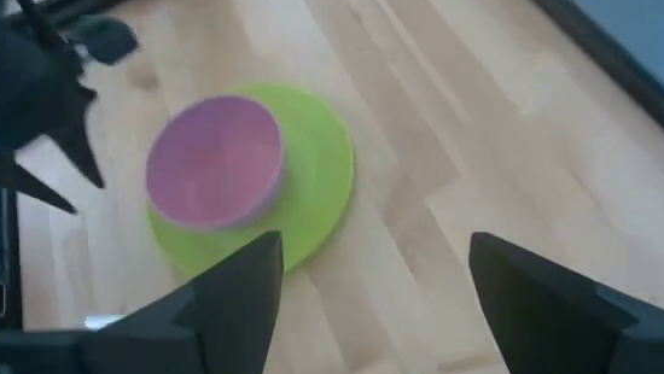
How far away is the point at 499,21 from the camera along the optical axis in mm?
484

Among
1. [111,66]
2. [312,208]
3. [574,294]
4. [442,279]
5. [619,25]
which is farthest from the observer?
[111,66]

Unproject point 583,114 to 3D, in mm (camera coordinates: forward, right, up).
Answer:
(413, 268, 78)

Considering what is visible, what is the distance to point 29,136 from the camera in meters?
0.246

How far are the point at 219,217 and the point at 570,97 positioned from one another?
16.02 inches

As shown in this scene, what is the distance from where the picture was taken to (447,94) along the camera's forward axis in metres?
0.456

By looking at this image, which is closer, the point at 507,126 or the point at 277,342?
the point at 277,342

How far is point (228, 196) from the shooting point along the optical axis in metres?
0.445

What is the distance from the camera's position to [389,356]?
0.356 m

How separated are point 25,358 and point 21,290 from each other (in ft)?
1.824

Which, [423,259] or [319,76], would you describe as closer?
[423,259]

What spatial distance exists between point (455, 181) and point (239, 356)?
0.366 metres

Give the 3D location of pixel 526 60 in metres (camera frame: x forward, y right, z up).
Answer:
(0.453, 0.226, 0.146)

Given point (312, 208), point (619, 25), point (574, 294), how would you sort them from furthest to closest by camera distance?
point (619, 25) > point (312, 208) > point (574, 294)

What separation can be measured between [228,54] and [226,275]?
52.8cm

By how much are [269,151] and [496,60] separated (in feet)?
0.938

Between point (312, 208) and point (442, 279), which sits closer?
point (442, 279)

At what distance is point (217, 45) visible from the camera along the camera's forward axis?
1.848ft

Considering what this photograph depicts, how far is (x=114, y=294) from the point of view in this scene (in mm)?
434

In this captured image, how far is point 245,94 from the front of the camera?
20.01 inches

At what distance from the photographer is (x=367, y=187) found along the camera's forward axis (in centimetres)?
42.8

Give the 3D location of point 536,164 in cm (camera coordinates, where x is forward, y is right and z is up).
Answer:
(40.2, 21.2, 2.3)

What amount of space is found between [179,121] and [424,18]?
1.086 feet
